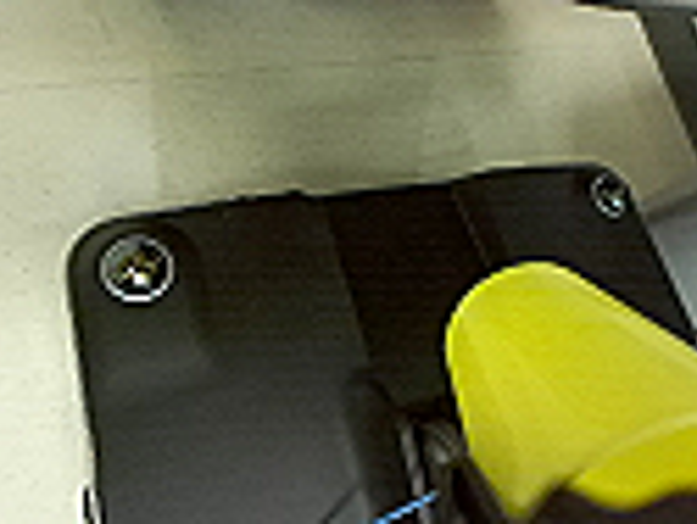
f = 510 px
How far is the yellow bowl at (x=610, y=393) to point (x=281, y=415), in cm? About 34.3 cm, straight-line.
Which is closer: the yellow bowl at (x=610, y=393), point (x=649, y=108)? The yellow bowl at (x=610, y=393) is nearer.
How far from the camera would you say point (x=41, y=36) is, in cm? Point (x=41, y=36) sits about 75.9 cm away.
depth of point (x=588, y=259)
Answer in cm. Roughly 57.1 cm.
